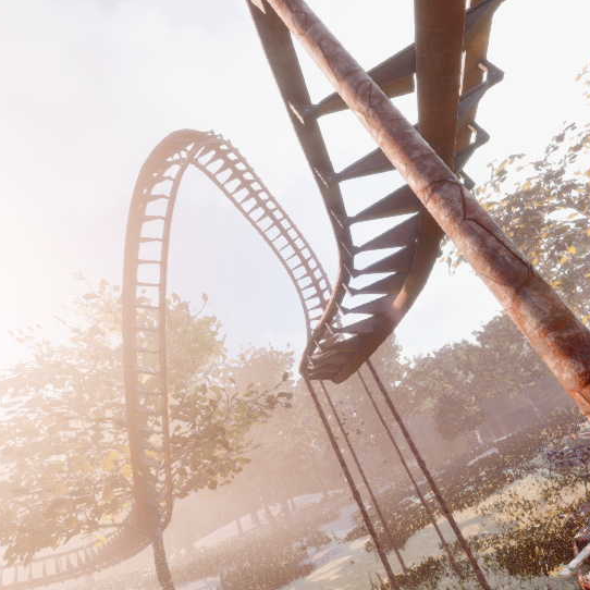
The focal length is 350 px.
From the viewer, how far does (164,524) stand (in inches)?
690

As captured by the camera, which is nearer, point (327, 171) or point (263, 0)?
point (263, 0)

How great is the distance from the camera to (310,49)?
2016 millimetres

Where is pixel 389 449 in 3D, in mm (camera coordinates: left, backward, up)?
(-19171, -68875, -31441)

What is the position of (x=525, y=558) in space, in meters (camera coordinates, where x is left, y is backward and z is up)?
(-8.76, -12.55, -10.06)

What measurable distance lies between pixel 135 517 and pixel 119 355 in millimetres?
9634

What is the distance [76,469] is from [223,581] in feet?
82.4

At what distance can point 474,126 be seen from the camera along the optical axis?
15.8 feet

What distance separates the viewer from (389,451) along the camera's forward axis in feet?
226

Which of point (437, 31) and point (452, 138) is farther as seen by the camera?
point (452, 138)

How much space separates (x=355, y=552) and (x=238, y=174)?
93.4 feet

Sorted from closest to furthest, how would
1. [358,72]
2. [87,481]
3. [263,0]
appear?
[358,72]
[263,0]
[87,481]

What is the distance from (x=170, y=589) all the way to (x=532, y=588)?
52.7 ft

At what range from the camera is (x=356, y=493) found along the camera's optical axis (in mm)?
9453

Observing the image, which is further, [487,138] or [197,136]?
[197,136]

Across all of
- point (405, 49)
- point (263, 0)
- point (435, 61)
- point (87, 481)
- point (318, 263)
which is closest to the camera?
point (263, 0)

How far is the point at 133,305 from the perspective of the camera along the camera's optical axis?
1409 centimetres

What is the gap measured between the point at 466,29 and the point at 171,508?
799 inches

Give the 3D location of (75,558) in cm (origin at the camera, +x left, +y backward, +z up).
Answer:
(3832, -5970, -4628)

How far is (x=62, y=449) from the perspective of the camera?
1719cm

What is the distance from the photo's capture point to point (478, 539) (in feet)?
57.2

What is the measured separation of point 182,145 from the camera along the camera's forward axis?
1619cm

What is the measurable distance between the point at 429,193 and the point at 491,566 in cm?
1860
